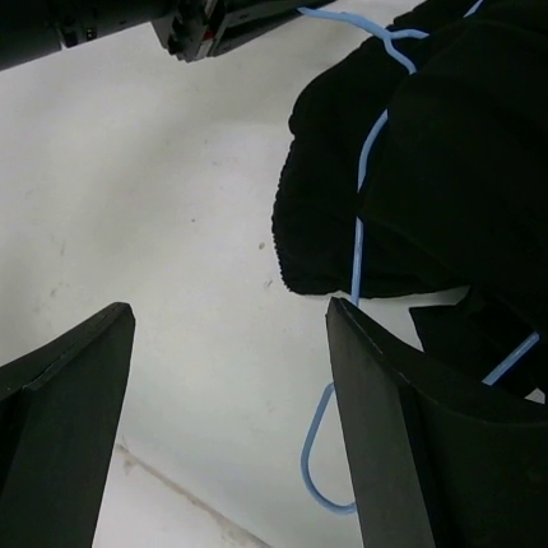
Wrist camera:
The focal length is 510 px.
The left/right gap between the gripper fingers and the black cloth at (509, 185) measures 99 mm to the right.
From where the picture was taken, the black cloth at (509, 185) is about 179 mm away.
